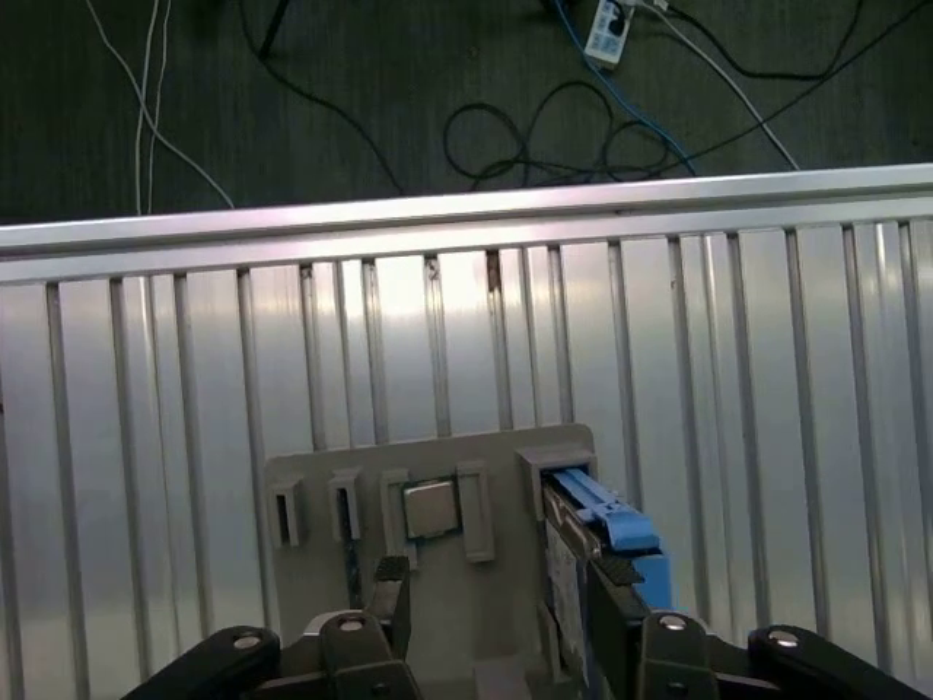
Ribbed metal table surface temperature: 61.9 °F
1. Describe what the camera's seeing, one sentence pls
A black two-fingered gripper is over a grey plastic fixture holding a small square silver piece and a part with a blue handle, on a ribbed metal surface with cables on the dark floor beyond.
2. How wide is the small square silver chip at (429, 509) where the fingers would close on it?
3.1 centimeters
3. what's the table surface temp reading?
61.9 °F
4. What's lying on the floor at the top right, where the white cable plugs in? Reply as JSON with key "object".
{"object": "white power strip"}
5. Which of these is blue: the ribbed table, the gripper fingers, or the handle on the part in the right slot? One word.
Handle
